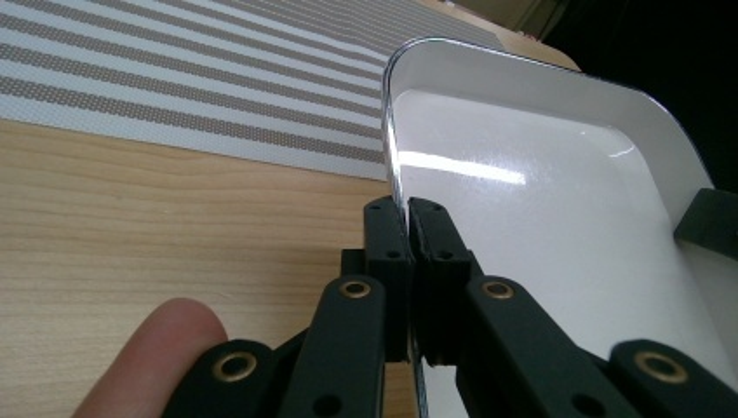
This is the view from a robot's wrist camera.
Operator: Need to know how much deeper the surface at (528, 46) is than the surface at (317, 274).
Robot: 36.1 centimetres.
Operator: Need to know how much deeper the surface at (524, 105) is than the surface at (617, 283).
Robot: 3.4 centimetres.
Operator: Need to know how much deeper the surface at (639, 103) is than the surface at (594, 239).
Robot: 2.7 centimetres.
